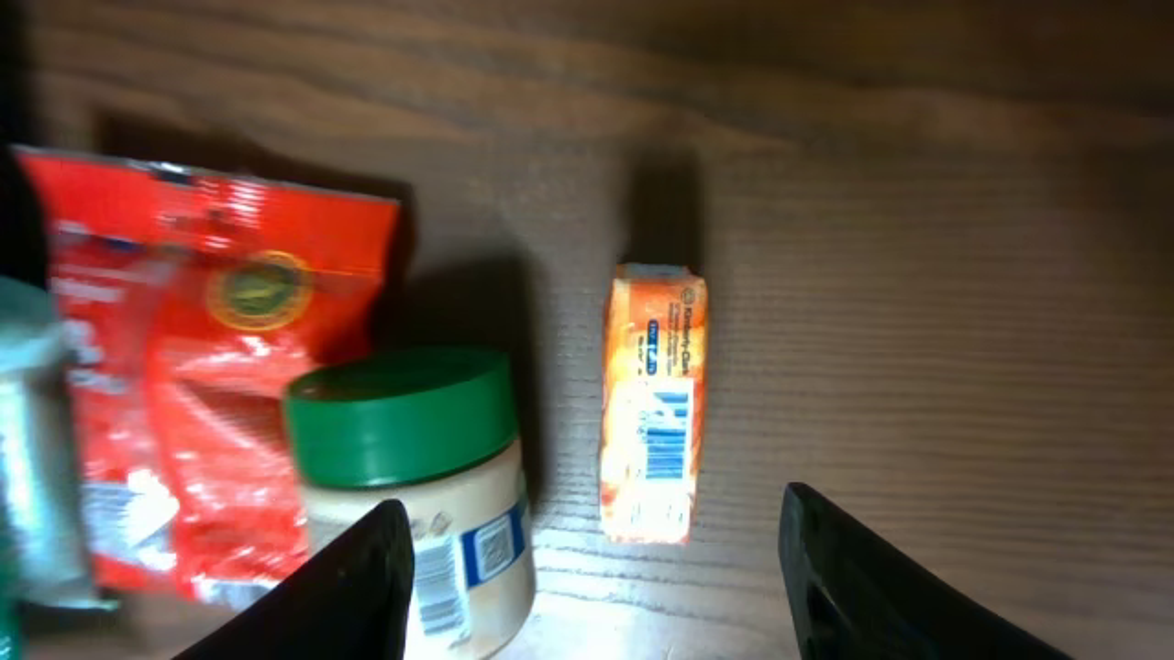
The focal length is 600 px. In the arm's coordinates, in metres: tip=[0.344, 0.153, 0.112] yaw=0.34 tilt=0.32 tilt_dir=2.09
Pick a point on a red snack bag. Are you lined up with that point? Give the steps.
Red snack bag: at (217, 266)
Where the gripper would land: (596, 429)
Gap right in the picture ≈ -0.119 m
Gap up in the picture ≈ 0.042 m
Picture right, in the arm's axes = (cos(yaw), sin(yaw)) = (cos(0.34), sin(0.34)) = (0.943, 0.333)
Picture up, in the arm's axes = (-sin(yaw), cos(yaw)) = (-0.333, 0.943)
Move = gap right × picture right + gap up × picture up = -0.119 × (0.943, 0.333) + 0.042 × (-0.333, 0.943) = (-0.126, 0.000) m
Target = tip + move = (0.344, 0.153) + (-0.126, 0.000) = (0.218, 0.153) m
Distance to move = √((-0.126)² + 0.000²) = 0.126 m
Lined up (within 0.02 m)? 0.126 ≥ 0.02, so no
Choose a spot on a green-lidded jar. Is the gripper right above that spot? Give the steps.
Green-lidded jar: at (400, 420)
Where the gripper would land: (596, 429)
Gap right in the picture ≈ -0.048 m
Gap up in the picture ≈ 0.004 m
Picture right, in the arm's axes = (cos(yaw), sin(yaw)) = (cos(0.34), sin(0.34)) = (0.943, 0.333)
Picture up, in the arm's axes = (-sin(yaw), cos(yaw)) = (-0.333, 0.943)
Move = gap right × picture right + gap up × picture up = -0.048 × (0.943, 0.333) + 0.004 × (-0.333, 0.943) = (-0.047, -0.012) m
Target = tip + move = (0.344, 0.153) + (-0.047, -0.012) = (0.297, 0.141) m
Distance to move = √((-0.047)² + (-0.012)²) = 0.049 m
Lined up (within 0.02 m)? 0.049 ≥ 0.02, so no
